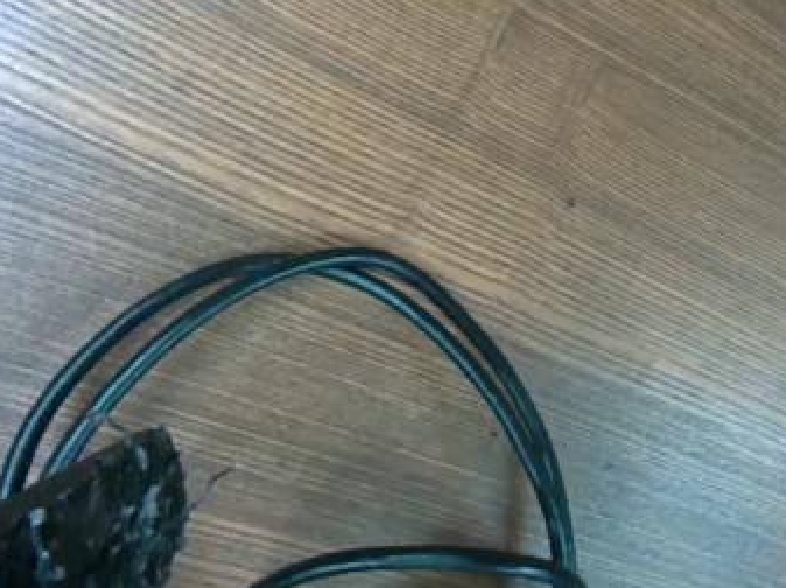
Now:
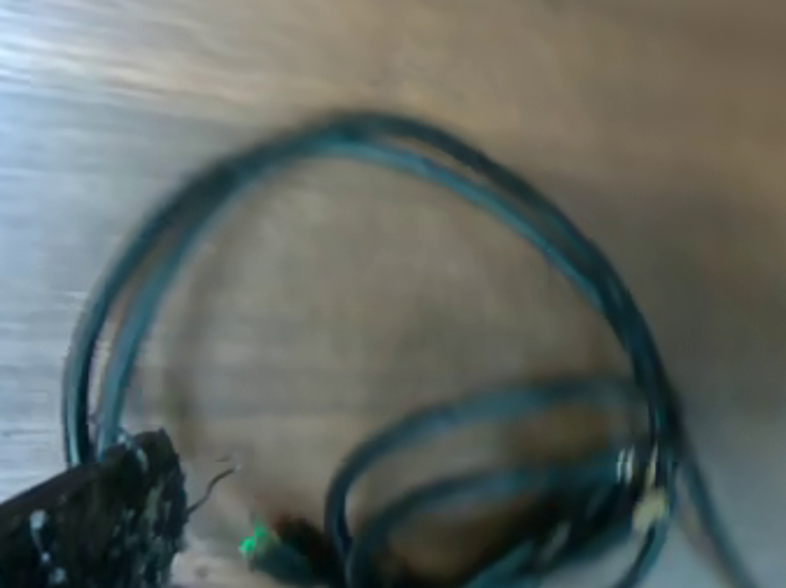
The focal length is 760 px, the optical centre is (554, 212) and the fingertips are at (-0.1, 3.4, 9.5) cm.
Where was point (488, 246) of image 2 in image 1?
[448, 395]
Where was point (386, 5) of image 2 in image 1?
[425, 162]
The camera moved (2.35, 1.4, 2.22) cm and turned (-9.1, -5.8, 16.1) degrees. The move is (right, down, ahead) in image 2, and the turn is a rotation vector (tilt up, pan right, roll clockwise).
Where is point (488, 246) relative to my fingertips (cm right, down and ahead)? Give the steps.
Match in image 1: (448, 395)
Lens distortion: small
Without the rotation = (448, 395) rotated by (9.1, 5.8, -16.1) degrees = (563, 282)
Parallax in x = 563 - 488 = 75 px
Pixels from centre = 563 - 554 = 9 px
Depth = (focal length * move right - pixels from centre * move ahead) / parallax = (760 * 2.35 - 9 * 2.22) / 75 = (1786 - 19.98) / 75 = 1766.02 / 75 = 23.5 cm
Right of the camera = (x - centre x) * depth / focal length = (488 - 554) * 23.5 / 760 = -2.0 cm
Down from the camera = (y - centre y) * depth / focal length = (246 - 212) * 23.5 / 760 = 1.1 cm
Offset = (right, down, depth) - fingertips = (-2.0, 1.1, 23.5) - (-0.1, 3.4, 9.5) = (-1.9, -2.3, 14.0) cm
Between the fingers? no
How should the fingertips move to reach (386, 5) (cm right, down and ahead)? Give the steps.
Match in image 1: (425, 162)
Lens distortion: small
Without the rotation = (425, 162) rotated by (9.1, 5.8, -16.1) degrees = (475, 69)
Parallax in x = 475 - 386 = 89 px
Pixels from centre = 475 - 554 = -79 px
Depth = (focal length * move right - pixels from centre * move ahead) / parallax = (760 * 2.35 - (-79) * 2.22) / 89 = (1786 - (-175.38)) / 89 = 1961.38 / 89 = 22.0 cm
Right of the camera = (x - centre x) * depth / focal length = (386 - 554) * 22.0 / 760 = -4.9 cm
Down from the camera = (y - centre y) * depth / focal length = (5 - 212) * 22.0 / 760 = -6.0 cm
Offset = (right, down, depth) - fingertips = (-4.9, -6.0, 22.0) - (-0.1, 3.4, 9.5) = (-4.8, -9.4, 12.5) cm
Between the fingers? no
